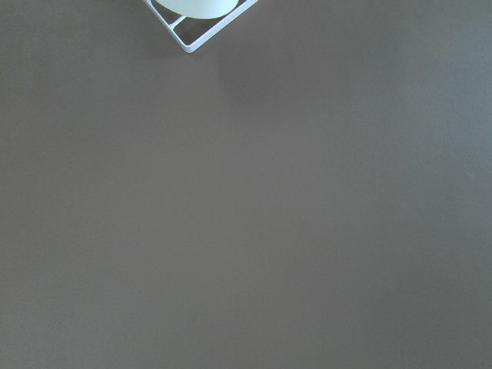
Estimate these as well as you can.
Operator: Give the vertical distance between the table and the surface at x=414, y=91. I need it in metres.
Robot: 0.000 m
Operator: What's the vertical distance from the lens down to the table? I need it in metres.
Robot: 0.331 m
